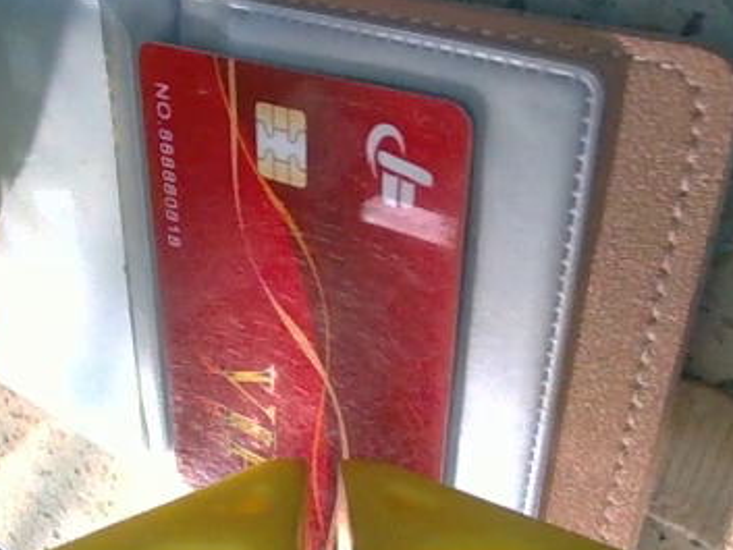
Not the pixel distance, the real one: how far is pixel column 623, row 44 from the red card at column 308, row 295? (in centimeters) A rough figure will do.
6 cm
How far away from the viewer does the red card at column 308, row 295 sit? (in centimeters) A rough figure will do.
12 cm
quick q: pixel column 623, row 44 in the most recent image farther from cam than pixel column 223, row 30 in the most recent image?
No
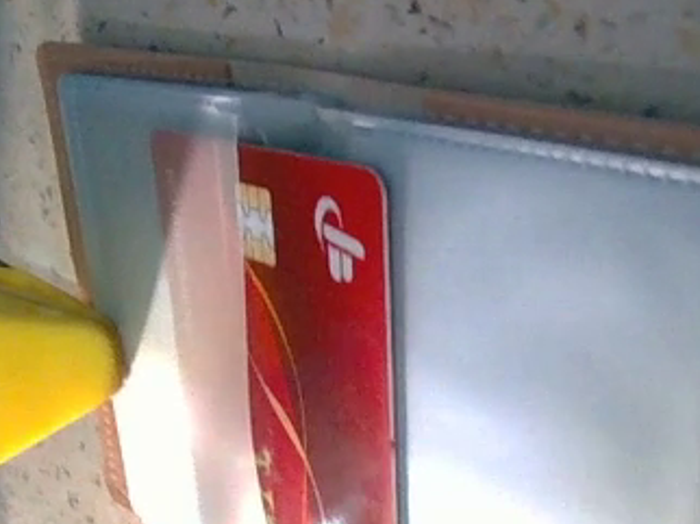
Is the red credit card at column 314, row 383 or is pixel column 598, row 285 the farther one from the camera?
The red credit card at column 314, row 383
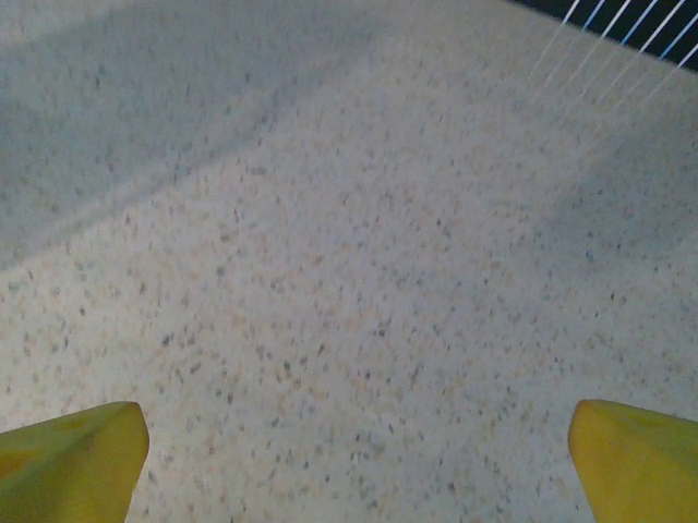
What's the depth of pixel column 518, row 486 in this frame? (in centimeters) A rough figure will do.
16 cm
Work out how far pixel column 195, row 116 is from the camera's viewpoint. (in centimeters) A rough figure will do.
23 cm
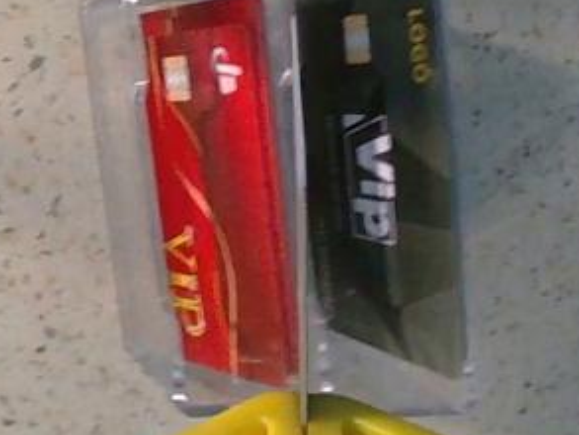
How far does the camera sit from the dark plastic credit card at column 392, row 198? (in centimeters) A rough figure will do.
18 cm
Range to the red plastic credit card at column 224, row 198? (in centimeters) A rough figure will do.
18 cm
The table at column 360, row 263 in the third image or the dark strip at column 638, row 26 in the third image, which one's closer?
The table
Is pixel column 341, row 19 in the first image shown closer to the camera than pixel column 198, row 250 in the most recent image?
Yes
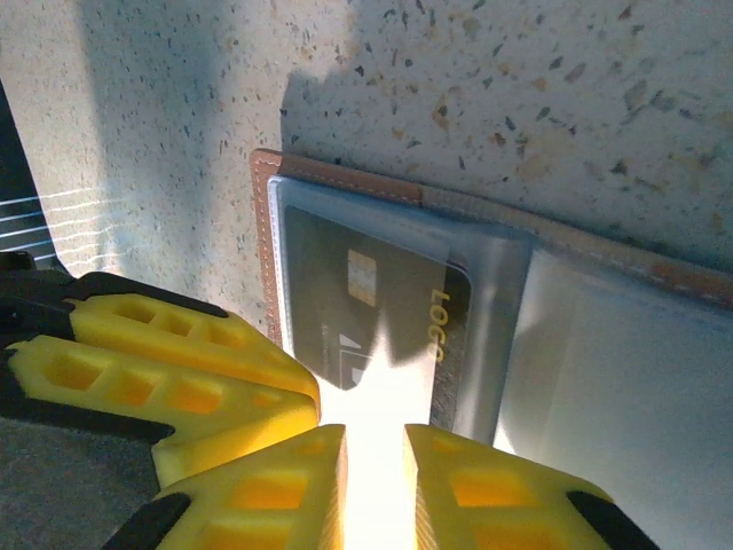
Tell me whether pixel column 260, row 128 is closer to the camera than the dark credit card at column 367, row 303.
No
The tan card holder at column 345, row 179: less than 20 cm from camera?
Yes
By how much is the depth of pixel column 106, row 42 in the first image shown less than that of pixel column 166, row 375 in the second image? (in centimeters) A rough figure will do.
4 cm
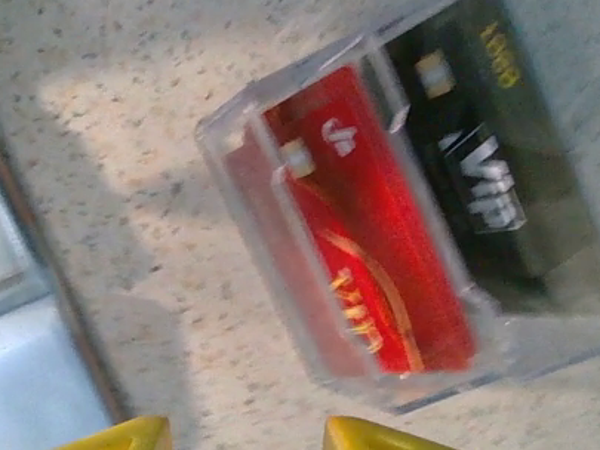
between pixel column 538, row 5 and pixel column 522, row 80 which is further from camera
Pixel column 538, row 5
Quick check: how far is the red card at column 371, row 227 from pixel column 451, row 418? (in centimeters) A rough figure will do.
10 cm
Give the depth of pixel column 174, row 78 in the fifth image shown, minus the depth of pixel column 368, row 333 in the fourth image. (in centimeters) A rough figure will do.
-3 cm
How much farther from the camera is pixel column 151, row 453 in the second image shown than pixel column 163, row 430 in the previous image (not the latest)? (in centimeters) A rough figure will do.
9 cm
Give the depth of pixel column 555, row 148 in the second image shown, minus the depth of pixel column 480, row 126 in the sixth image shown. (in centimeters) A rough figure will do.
-7 cm
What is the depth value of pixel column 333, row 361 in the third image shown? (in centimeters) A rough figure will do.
18 cm
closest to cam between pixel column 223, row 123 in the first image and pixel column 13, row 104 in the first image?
Pixel column 223, row 123 in the first image
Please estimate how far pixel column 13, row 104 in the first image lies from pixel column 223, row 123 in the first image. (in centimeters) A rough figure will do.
5 cm
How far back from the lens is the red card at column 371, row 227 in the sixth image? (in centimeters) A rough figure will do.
17 cm
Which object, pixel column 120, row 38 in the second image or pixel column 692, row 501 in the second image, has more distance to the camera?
Pixel column 120, row 38 in the second image
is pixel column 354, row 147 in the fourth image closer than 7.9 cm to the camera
No
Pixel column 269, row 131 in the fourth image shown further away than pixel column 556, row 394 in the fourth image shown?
No
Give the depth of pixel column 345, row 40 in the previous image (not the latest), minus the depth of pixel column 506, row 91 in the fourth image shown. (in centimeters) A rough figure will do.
-13 cm
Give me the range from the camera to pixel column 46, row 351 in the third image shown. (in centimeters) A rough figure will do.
15 cm
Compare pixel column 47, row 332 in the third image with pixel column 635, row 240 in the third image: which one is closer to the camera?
Pixel column 47, row 332 in the third image
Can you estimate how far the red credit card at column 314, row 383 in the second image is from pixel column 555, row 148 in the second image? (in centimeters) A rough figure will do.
5 cm
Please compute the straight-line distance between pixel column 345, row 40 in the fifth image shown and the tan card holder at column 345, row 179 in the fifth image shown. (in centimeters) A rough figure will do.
3 cm
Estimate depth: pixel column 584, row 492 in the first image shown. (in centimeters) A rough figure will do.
10 cm
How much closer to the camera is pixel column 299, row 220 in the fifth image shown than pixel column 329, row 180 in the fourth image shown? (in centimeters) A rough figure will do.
9 cm
